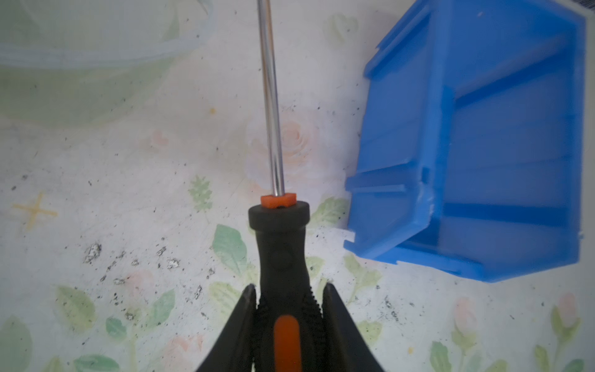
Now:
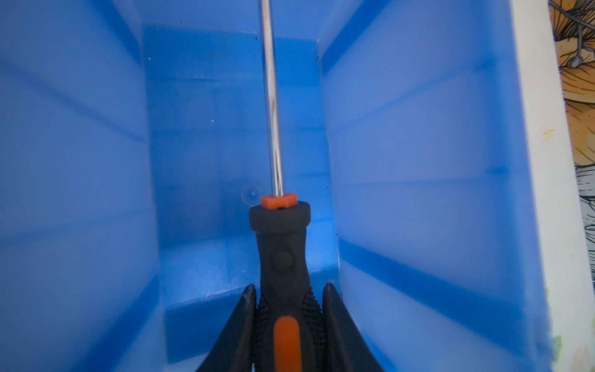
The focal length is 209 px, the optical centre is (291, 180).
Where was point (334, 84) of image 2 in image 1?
[463, 117]
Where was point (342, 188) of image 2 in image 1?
[454, 175]
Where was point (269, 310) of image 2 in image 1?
on the gripper
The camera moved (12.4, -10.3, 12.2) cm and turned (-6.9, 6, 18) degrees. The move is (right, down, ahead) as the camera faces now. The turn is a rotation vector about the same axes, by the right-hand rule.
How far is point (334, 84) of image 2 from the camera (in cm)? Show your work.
Same point in image 1: (463, 117)
Lens distortion: small, but non-square pixels can throw off triangulation
Depth ≈ 15.3 cm
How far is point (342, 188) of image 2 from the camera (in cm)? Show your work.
Same point in image 1: (454, 175)
Lens distortion: small
Corrected for the turn = (454, 175) rotated by (6.9, -6, -18) degrees = (412, 107)
Parallax in y = 107 - 188 = -81 px
Pixels from centre = 107 - 180 = -73 px
Depth = (focal length × move down - pixels from centre × move ahead) / parallax = (209 × (-10.3) - (-73) × 12.2) / (-81) = (-2152.7 - (-890.6)) / (-81) = -1262.1 / (-81) = 15.6 cm
